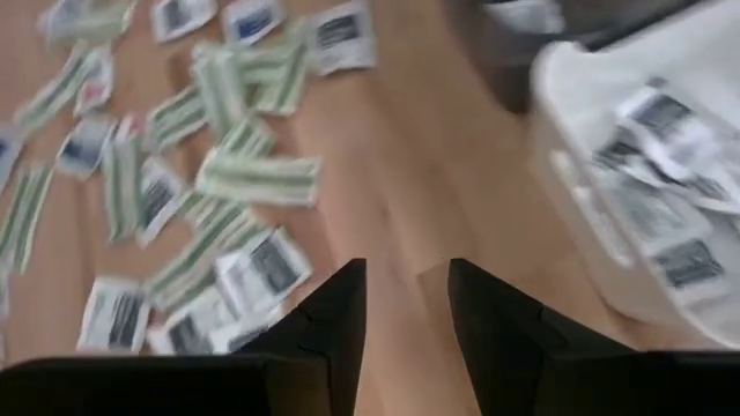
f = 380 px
[request] Calculate the tool-frame translation, excluding approach, that aligns the gripper with the white bin at (685, 51). (in inches)
[reply] 6.4 right; 2.6 up
[request] Where do I need to move, side to side and up and down, to be pointing at the small white packet at (117, 310)? (in inches)
[reply] 7.5 left; 4.0 down
[request] How far must the jaws travel forward to reach the level of the small white packet at (117, 310)? (in inches)
[reply] 4.7
